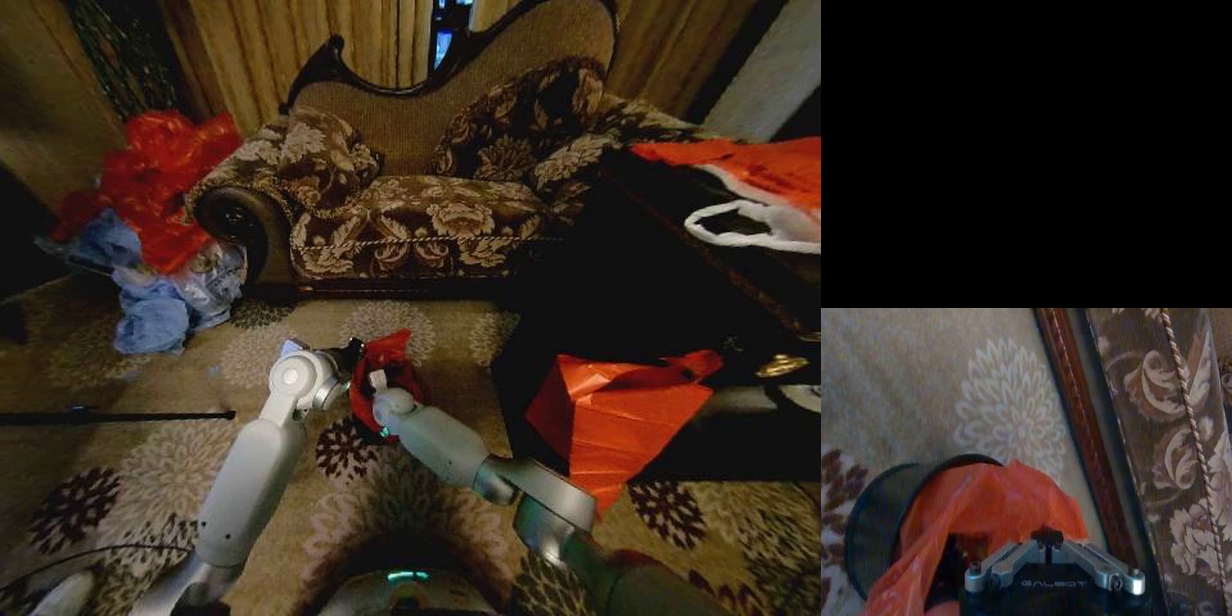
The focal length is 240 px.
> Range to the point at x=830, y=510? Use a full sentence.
The point at x=830, y=510 has a depth from the camera of 16.6 inches.
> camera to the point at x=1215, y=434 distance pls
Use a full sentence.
The point at x=1215, y=434 sits 21.8 inches from the camera.
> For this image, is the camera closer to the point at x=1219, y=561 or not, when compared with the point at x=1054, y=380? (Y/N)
Y.
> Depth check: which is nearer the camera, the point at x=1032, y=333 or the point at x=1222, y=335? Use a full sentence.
Looking at the point at x=1032, y=333 and the point at x=1222, y=335, what sits nearer the lens is the point at x=1032, y=333.
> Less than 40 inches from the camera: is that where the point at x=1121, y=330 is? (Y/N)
Y.
